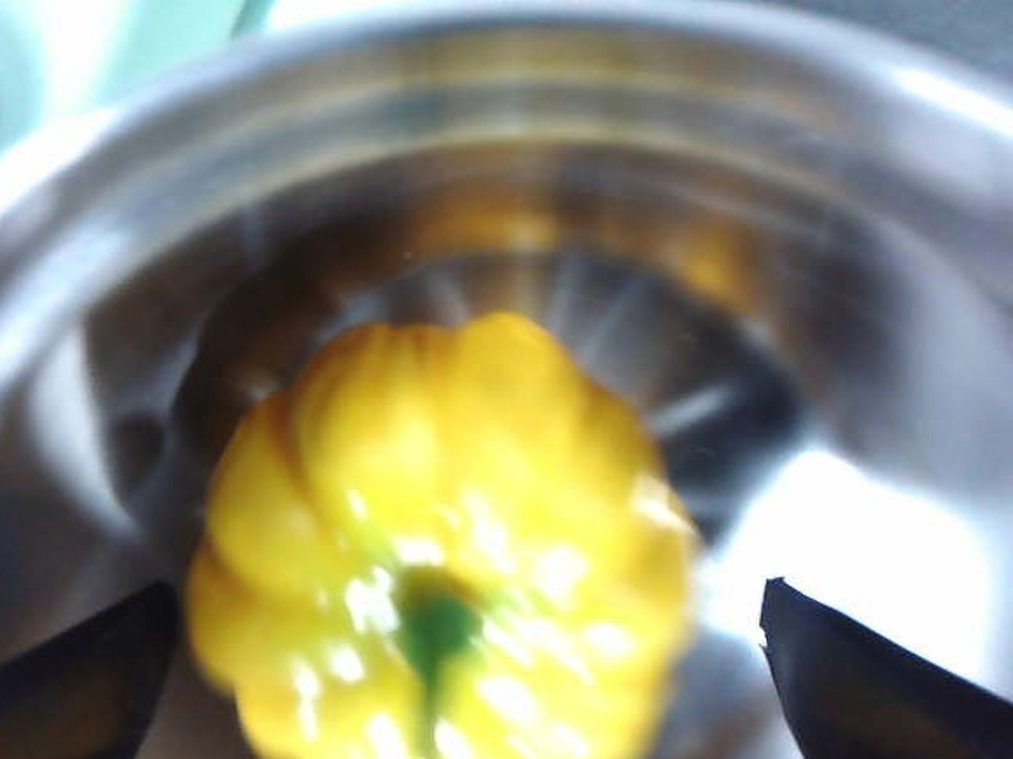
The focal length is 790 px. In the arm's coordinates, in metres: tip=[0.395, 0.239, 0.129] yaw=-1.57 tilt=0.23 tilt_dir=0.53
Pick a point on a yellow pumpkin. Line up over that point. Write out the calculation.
Yellow pumpkin: at (445, 560)
Going straight down, the gripper lands at: (473, 606)
Gap right in the image: about -0.004 m
Gap up in the image: about 0.009 m
Image right, in the arm's axes = (cos(yaw), sin(yaw)) = (cos(-1.57), sin(-1.57)) = (0.001, -1.000)
Image up, in the arm's axes = (-sin(yaw), cos(yaw)) = (1.000, 0.001)
Move = gap right * image right + gap up * image up = -0.004 * (0.001, -1.000) + 0.009 * (1.000, 0.001) = (0.009, 0.004) m
Target = tip + move = (0.395, 0.239) + (0.009, 0.004) = (0.404, 0.243) m
Distance to move = sqrt(0.009^2 + 0.004^2) = 0.010 m
Already lined up (within 0.02 m)? 0.010 < 0.02, so yes
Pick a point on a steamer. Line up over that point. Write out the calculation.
Steamer: at (420, 72)
Going straight down, the gripper lands at: (473, 606)
Gap right in the image: about -0.016 m
Gap up in the image: about 0.088 m
Image right, in the arm's axes = (cos(yaw), sin(yaw)) = (cos(-1.57), sin(-1.57)) = (0.001, -1.000)
Image up, in the arm's axes = (-sin(yaw), cos(yaw)) = (1.000, 0.001)
Move = gap right * image right + gap up * image up = -0.016 * (0.001, -1.000) + 0.088 * (1.000, 0.001) = (0.088, 0.016) m
Target = tip + move = (0.395, 0.239) + (0.088, 0.016) = (0.483, 0.255) m
Distance to move = sqrt(0.088^2 + 0.016^2) = 0.089 m
Already lined up (within 0.02 m)? 0.089 >= 0.02, so no
